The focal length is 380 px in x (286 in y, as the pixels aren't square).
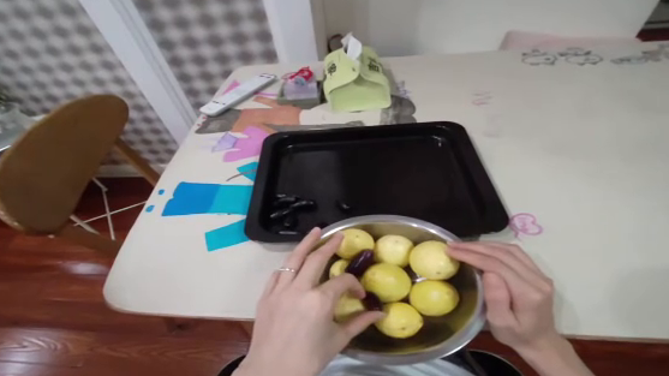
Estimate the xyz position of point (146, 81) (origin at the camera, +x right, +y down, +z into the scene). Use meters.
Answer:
(-0.637, -0.476, 1.246)

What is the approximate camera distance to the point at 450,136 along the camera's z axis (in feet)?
1.997

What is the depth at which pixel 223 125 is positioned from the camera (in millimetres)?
742

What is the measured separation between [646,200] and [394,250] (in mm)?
357

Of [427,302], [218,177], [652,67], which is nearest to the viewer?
[427,302]

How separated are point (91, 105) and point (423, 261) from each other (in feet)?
2.608

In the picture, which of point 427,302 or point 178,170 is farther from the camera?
point 178,170

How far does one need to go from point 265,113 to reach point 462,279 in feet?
1.813

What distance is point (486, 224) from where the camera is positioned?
485mm

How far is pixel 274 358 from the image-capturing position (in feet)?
0.902

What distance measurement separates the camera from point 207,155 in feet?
2.166

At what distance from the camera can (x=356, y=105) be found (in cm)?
73.0

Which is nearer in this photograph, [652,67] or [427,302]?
[427,302]

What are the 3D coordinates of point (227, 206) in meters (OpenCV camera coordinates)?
(-0.164, 0.038, 0.563)

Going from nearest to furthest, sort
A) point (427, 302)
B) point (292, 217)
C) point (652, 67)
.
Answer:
point (427, 302), point (292, 217), point (652, 67)

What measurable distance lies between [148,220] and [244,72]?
0.585m

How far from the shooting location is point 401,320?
1.205 feet

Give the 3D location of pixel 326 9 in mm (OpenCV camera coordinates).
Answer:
(-31, -776, 1251)

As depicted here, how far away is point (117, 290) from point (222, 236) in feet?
0.506

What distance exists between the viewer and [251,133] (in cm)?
70.8

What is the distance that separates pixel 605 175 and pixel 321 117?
0.472 metres

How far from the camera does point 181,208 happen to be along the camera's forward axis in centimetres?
56.6
